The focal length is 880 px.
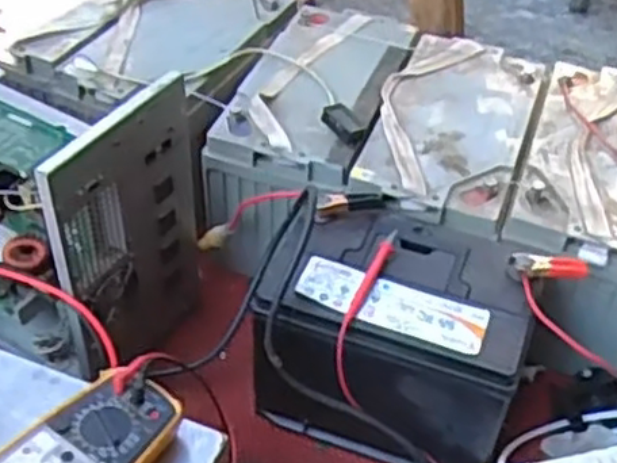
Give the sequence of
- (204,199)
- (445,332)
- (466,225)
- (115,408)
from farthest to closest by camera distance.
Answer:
(204,199), (466,225), (445,332), (115,408)

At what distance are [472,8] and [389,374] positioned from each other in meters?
0.941

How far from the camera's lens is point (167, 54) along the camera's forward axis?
1.067m

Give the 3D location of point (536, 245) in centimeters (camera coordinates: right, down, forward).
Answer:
(23.0, 1.4, 88.5)

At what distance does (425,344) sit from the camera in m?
0.787

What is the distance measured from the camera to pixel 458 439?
0.856 m

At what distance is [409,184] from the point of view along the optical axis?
0.911m

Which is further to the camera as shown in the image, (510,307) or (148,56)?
(148,56)

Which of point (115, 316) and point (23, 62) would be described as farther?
point (23, 62)

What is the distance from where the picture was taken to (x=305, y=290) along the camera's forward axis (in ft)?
2.712

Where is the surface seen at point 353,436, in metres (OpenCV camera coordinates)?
(0.048, 0.216, 0.929)

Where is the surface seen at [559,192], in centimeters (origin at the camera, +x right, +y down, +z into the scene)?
(26.2, -4.0, 91.6)

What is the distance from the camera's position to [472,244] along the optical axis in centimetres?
87.2

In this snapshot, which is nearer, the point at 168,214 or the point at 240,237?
the point at 168,214

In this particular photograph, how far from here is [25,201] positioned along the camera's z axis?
85.2cm

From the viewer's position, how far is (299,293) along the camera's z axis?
2.692 feet

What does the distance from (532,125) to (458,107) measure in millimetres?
87

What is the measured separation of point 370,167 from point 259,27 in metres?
0.296

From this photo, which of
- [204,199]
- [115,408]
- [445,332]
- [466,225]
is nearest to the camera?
[115,408]

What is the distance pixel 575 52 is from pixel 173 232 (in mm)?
900

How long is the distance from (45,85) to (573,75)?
0.640 meters

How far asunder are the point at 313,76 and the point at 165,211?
0.838 feet

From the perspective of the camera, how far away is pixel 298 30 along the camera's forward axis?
3.686ft
